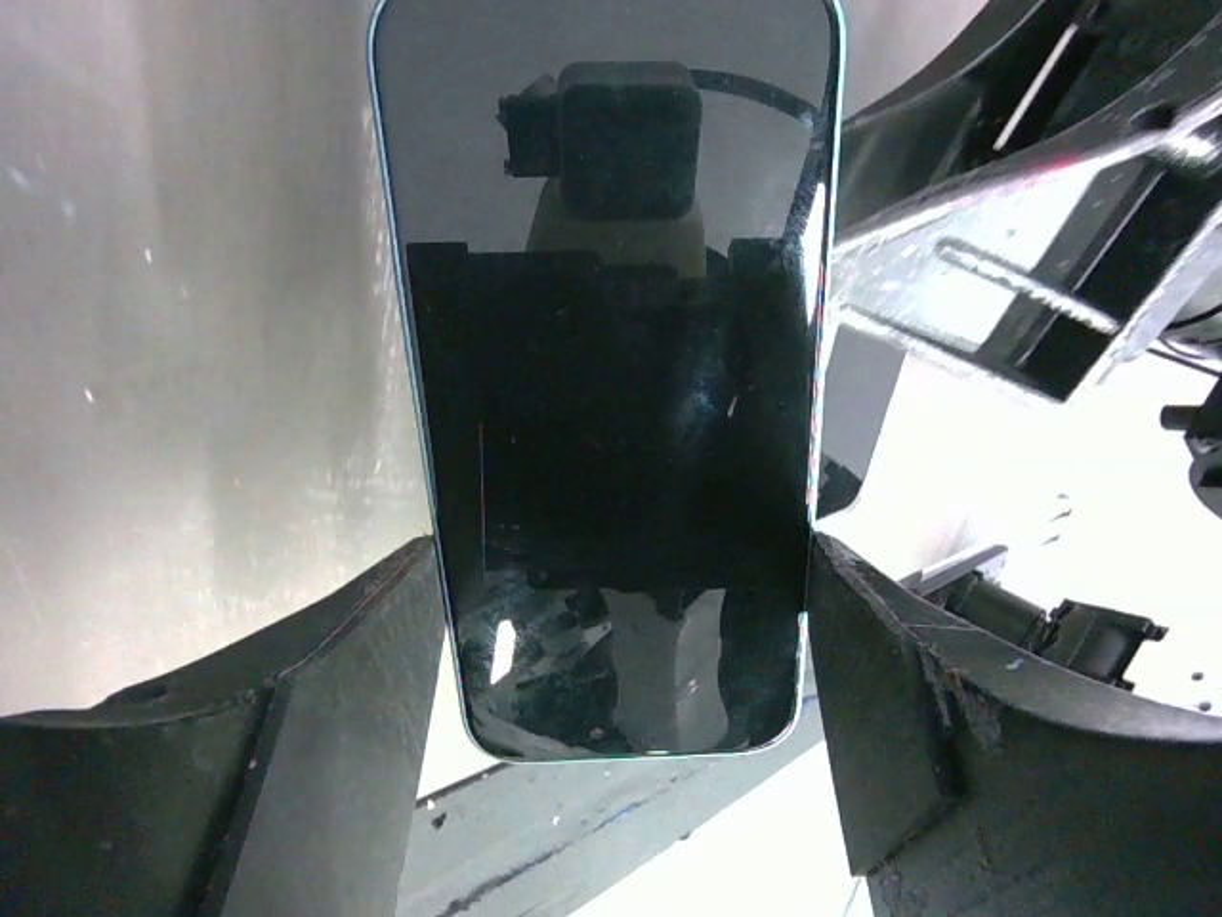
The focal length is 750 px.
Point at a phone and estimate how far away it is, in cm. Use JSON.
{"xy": [608, 167], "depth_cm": 11.2}
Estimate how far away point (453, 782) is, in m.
0.261
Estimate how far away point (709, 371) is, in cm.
12.4
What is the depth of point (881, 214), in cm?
16.1
